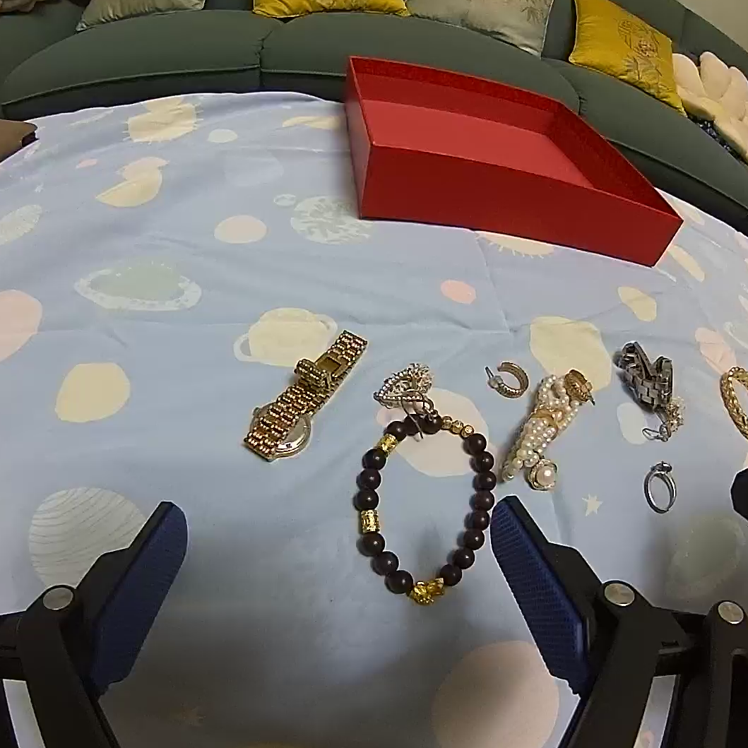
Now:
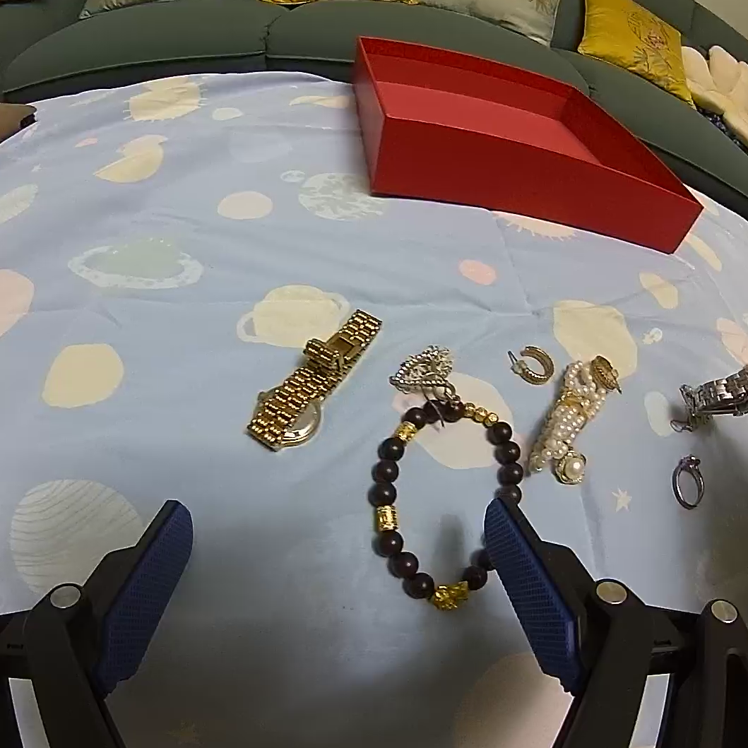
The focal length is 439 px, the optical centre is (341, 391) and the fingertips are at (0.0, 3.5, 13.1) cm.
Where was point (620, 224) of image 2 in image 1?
[601, 239]
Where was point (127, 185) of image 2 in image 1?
[128, 209]
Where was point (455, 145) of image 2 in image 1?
[440, 170]
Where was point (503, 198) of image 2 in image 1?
[485, 219]
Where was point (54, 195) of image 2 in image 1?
[57, 216]
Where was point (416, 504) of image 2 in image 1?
[397, 508]
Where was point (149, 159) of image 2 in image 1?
[148, 184]
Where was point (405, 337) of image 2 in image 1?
[388, 356]
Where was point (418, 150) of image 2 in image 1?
[404, 175]
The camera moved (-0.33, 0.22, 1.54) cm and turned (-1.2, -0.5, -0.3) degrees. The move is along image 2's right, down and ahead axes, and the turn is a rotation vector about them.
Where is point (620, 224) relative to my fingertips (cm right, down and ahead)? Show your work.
Match in image 1: (601, 239)
Lens distortion: too large to triangulate
Depth ~ 23.5 cm
Right of the camera ~ 18.7 cm
Down from the camera ~ -11.2 cm
Offset = (right, down, depth) - fingertips = (18.7, -11.2, 23.5) - (0.0, 3.5, 13.1) = (18.7, -14.7, 10.4) cm
Is that point where the fingertips would close? no
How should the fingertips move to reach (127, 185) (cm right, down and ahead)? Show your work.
Match in image 1: (128, 209)
Lens distortion: too large to triangulate
Depth ~ 20.8 cm
Right of the camera ~ -12.2 cm
Down from the camera ~ -11.7 cm
Offset = (right, down, depth) - fingertips = (-12.2, -11.7, 20.8) - (0.0, 3.5, 13.1) = (-12.2, -15.2, 7.7) cm
Is that point where the fingertips would close? no
